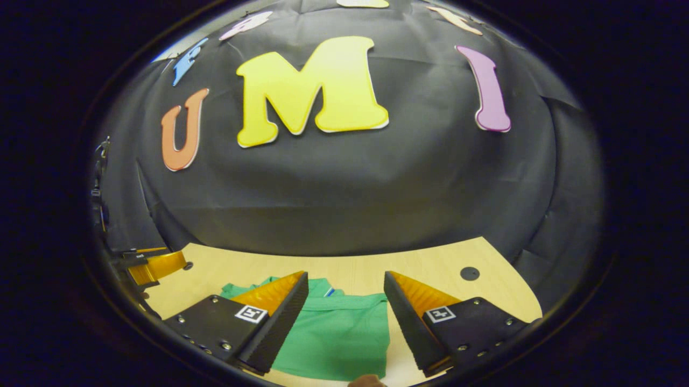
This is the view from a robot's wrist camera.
The scene depth at the surface at column 262, row 282 is 13.7 inches.
In this image, the depth of the table near column 430, row 263 is roughly 14.6 inches.
The image puts the surface at column 380, row 177 at a depth of 14.0 inches.
The distance between the camera and the surface at column 209, row 208 comes out to 15.9 inches.
Measured in 3D, the distance from the surface at column 323, row 314 to the table near column 430, row 263 is 11.3 inches.
